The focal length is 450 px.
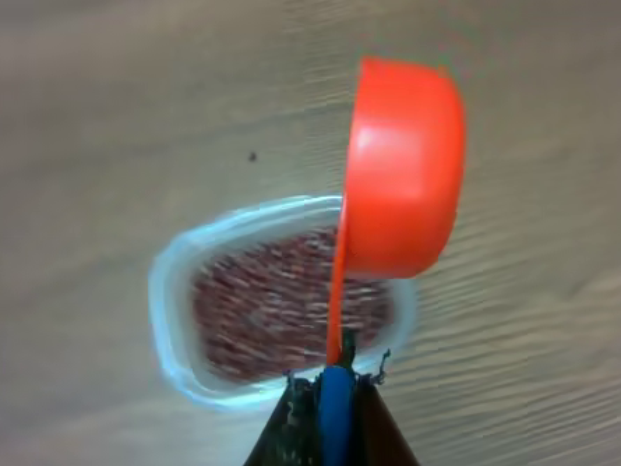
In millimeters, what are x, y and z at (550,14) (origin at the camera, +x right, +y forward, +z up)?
(229, 414, 208)

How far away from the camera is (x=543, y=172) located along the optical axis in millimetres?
370

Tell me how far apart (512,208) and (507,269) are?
0.173 feet

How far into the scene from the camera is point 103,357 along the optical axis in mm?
357

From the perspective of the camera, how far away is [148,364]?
35.3 centimetres

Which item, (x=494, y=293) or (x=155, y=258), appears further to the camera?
(x=155, y=258)

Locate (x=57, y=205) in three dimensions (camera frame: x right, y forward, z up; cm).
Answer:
(-21.1, 39.6, 2.3)

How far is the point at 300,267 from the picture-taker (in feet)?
1.08

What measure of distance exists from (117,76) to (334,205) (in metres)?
0.26

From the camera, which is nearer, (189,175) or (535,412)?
(535,412)

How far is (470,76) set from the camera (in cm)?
40.2

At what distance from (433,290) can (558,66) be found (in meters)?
0.24

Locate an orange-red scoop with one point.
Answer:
(401, 170)

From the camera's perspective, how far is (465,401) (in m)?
0.33

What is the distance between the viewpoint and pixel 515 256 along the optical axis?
1.155 feet

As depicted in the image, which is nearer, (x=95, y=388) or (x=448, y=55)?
(x=95, y=388)

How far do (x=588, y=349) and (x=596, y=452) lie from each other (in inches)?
2.87

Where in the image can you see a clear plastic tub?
(201, 257)

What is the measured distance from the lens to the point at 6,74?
43.7 cm
